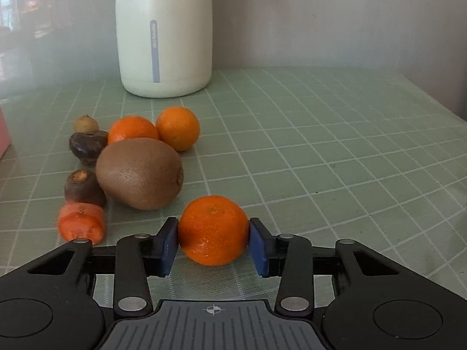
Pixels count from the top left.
Say the kiwi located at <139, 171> is blown leftward. Does it drift toward the middle or the edge of the image?
The edge
After turning this image 90 degrees to the left, is the kiwi in the top or bottom half?
Bottom
Splitting the image down the middle and listing items per half, on which half's list, left or right, does the dark wrinkled fruit located at <87, 146> appear?
Left
